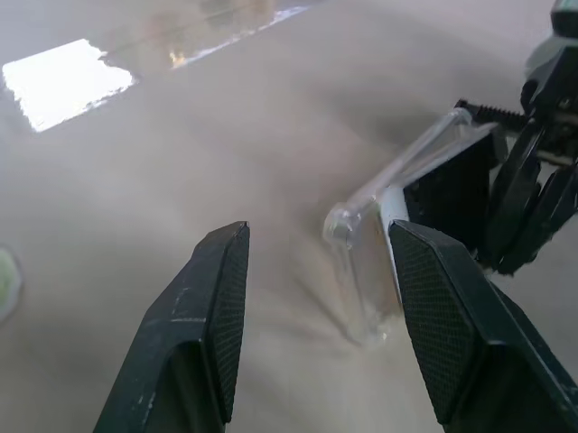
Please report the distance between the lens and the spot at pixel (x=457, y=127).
I'd say 19.3 cm.
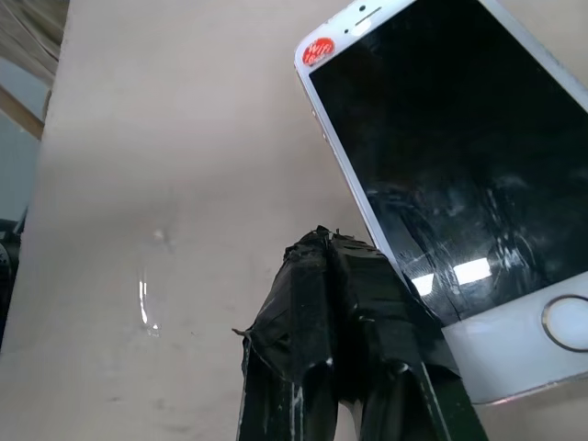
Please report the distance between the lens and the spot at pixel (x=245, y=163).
I'd say 12.9 cm.
